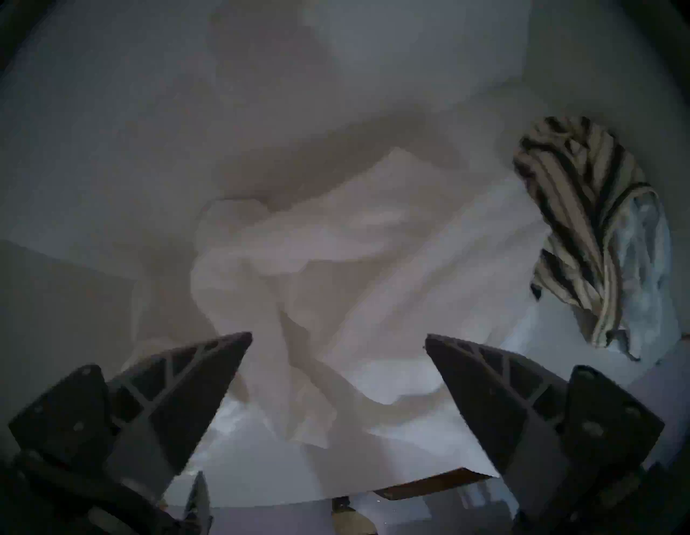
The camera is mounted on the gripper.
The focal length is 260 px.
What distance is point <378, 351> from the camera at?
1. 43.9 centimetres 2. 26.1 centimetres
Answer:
2.
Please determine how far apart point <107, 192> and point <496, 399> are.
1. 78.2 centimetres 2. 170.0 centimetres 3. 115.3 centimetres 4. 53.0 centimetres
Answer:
4.
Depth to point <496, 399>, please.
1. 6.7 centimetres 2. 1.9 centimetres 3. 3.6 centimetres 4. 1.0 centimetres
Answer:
1.
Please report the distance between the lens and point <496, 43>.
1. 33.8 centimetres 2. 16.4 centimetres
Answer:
1.
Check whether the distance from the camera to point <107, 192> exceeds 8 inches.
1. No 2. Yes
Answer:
2.
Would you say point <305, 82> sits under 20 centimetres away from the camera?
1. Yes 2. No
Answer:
2.
